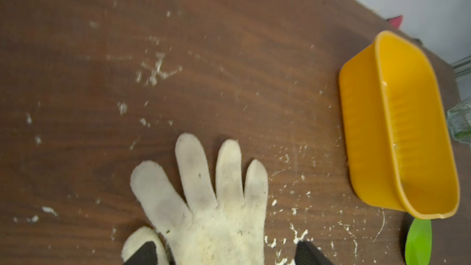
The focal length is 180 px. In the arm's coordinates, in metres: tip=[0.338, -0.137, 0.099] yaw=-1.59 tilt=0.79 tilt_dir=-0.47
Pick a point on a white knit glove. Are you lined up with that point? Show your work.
White knit glove: pixel (216, 212)
Going straight down, the gripper lands at: (190, 226)
Error right in the image ~ 0.025 m
Error up in the image ~ 0.010 m
Image right, in the arm's axes = (cos(yaw), sin(yaw)) = (cos(-1.59), sin(-1.59)) = (-0.019, -1.000)
Image up, in the arm's axes = (-sin(yaw), cos(yaw)) = (1.000, -0.019)
Move = error right * image right + error up * image up = 0.025 * (-0.019, -1.000) + 0.010 * (1.000, -0.019) = (0.010, -0.025) m
New position = tip + move = (0.338, -0.137) + (0.010, -0.025) = (0.348, -0.162) m
Distance to move = sqrt(0.010**2 + (-0.025)**2) = 0.027 m
Lined up (within 0.02 m)? 0.027 >= 0.02, so no
